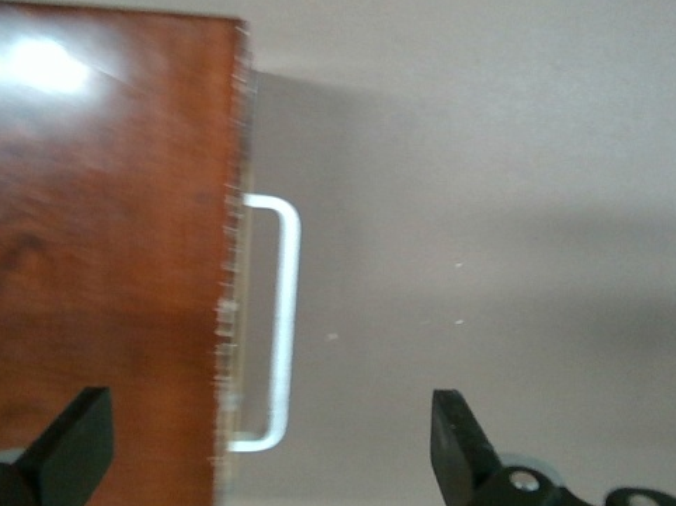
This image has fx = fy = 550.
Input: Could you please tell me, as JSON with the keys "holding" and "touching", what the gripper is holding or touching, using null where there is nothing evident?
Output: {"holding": null, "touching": null}
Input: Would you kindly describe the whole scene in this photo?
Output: A glossy reddish-brown panel with a rough, pale edge fills the left side of the view, and a white handle sticks out from that edge. The rest of the background is a plain greyish-beige surface with soft shadows and a few small white specks. Two black gripper fingers reach in from the bottom corners.
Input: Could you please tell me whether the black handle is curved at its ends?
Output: The handle is white, and yes, its ends are curved.
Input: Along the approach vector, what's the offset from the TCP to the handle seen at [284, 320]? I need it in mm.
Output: Looks like 336 mm.
